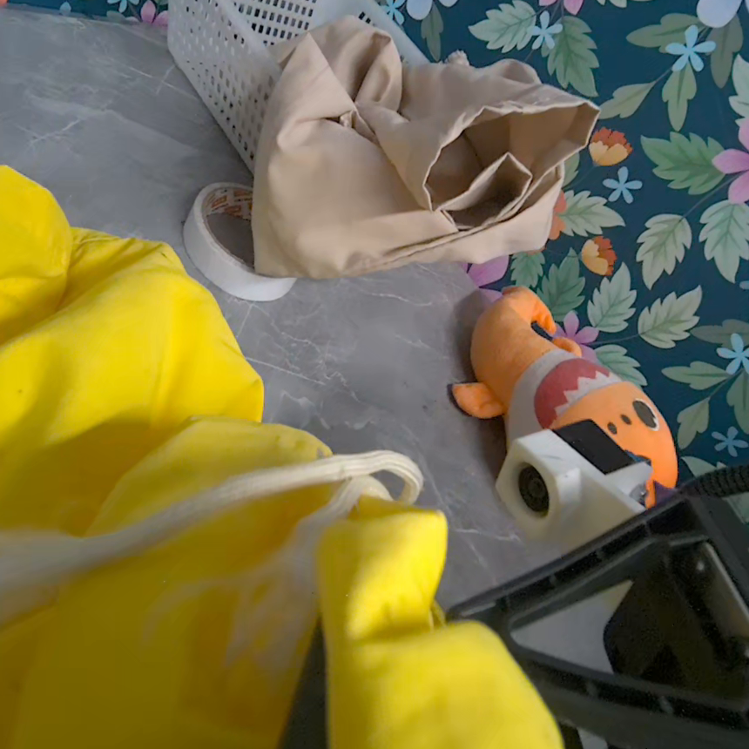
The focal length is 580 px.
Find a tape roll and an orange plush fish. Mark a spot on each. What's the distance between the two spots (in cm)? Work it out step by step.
Tape roll: at (222, 209), depth: about 43.2 cm
Orange plush fish: at (542, 387), depth: about 43.4 cm
Gap in the image plane: about 26.8 cm
Depth gap = 43.4 - 43.2 = 0.2 cm
Straight-line distance = sqrt(gap in the image plane^2 + depth gap^2) = sqrt(26.8^2 + 0.2^2) = 26.8 cm
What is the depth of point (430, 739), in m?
0.066
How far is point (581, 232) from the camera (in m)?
0.617
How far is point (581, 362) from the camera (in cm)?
44.6
